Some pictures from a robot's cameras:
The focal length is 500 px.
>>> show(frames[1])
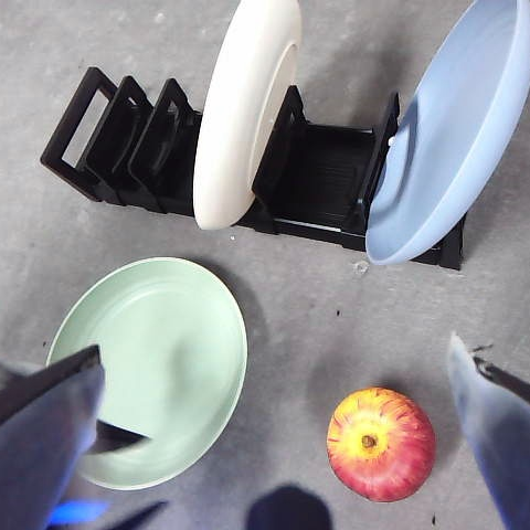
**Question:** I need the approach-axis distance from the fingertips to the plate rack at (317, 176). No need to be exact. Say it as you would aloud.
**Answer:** Thirty-five centimetres.

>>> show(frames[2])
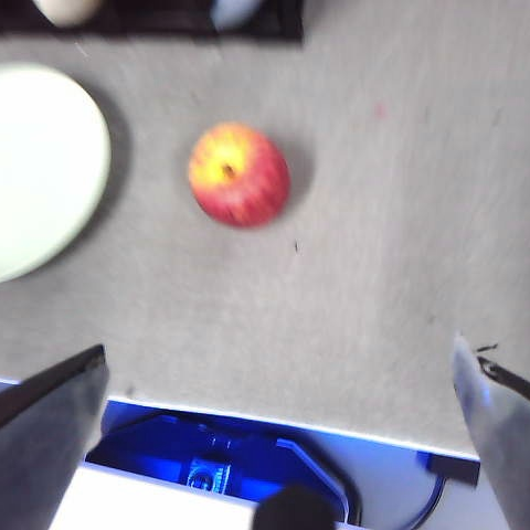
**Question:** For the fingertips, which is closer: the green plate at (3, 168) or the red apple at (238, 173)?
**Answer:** The red apple.

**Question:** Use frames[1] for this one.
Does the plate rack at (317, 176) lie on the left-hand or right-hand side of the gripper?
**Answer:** Right.

